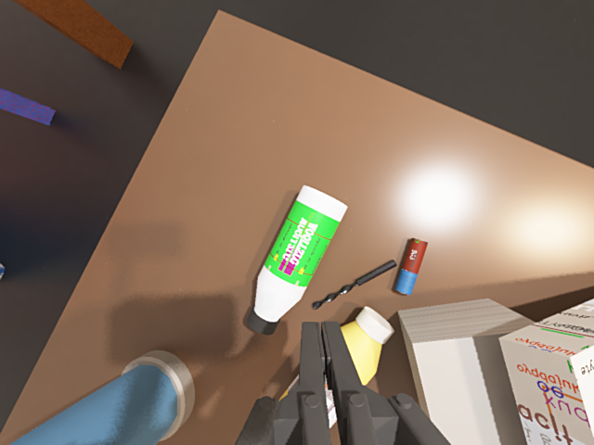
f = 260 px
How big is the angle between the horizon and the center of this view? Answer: about 76°
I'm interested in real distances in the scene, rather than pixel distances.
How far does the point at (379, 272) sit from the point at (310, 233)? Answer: about 7.8 centimetres
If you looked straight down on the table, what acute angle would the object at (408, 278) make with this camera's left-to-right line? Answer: about 72°
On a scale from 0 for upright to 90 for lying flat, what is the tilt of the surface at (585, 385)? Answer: about 61°
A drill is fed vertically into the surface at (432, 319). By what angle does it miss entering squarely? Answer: about 90°
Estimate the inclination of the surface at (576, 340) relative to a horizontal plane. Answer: about 90°
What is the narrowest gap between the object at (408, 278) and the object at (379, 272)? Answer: about 0.5 centimetres
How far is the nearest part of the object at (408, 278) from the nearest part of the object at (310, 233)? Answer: about 6.5 centimetres
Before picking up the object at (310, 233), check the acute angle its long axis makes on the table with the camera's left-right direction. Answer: about 63°
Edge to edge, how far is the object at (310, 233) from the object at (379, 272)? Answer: about 1.7 centimetres
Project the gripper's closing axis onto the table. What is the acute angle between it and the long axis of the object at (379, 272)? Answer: about 29°
